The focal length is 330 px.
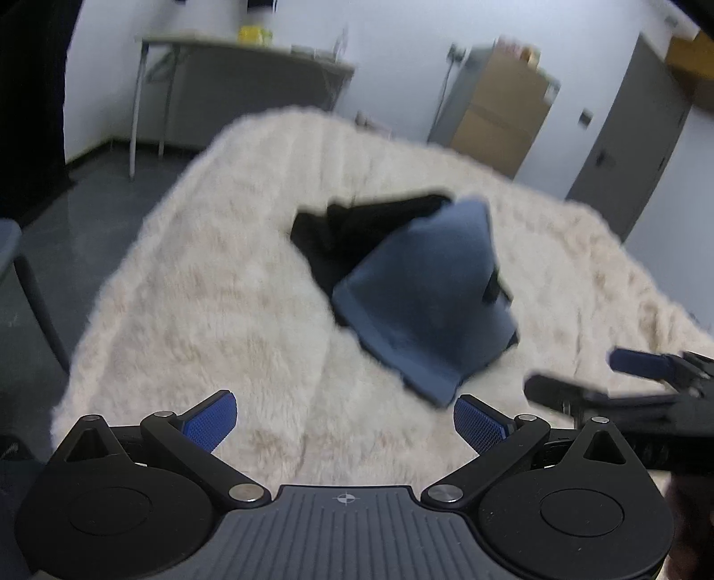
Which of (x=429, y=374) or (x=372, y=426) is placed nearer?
(x=372, y=426)

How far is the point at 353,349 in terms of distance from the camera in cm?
27.8

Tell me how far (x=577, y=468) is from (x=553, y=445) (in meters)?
0.023

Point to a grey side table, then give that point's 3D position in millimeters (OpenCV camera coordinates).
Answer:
(250, 72), at (-488, -1293, 1348)

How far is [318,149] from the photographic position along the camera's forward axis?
2.036 feet

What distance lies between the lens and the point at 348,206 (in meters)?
0.345

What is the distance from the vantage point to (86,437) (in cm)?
7.3

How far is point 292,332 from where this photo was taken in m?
0.264

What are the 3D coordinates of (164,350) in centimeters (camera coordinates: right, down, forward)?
(-12.5, 2.1, 21.0)

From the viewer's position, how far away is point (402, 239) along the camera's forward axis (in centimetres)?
28.4

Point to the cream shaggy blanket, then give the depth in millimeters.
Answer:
(201, 312), 242 millimeters

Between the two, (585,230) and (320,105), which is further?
(320,105)

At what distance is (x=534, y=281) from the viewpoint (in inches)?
19.16

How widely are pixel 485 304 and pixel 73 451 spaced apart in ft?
0.925

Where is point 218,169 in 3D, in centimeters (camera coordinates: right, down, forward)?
(-17.6, -21.2, 41.5)

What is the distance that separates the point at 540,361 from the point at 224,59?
6.244 feet

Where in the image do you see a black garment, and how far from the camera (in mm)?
(352, 222), 333 mm

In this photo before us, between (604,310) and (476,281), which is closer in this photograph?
(476,281)

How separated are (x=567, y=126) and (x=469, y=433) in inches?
89.92

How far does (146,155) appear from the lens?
1.586 m
